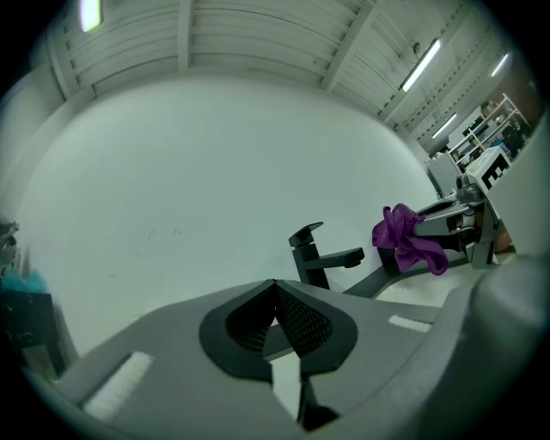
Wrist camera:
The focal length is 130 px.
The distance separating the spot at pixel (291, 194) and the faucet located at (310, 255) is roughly 194 millimeters.
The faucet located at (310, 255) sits 253 millimeters from the camera.
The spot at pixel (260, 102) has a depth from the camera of 573 millimeters.
